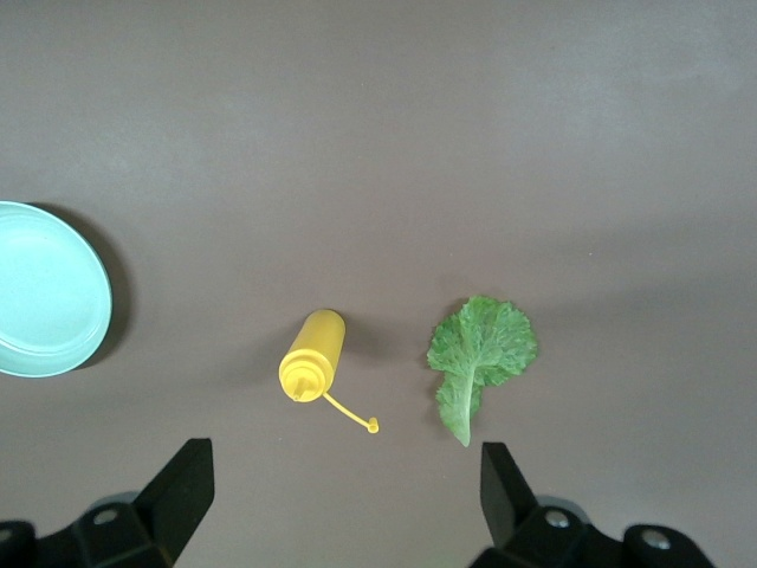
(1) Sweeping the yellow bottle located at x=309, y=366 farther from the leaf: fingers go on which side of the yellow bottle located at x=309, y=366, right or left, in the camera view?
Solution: right
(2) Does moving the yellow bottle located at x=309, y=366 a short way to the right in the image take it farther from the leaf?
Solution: no
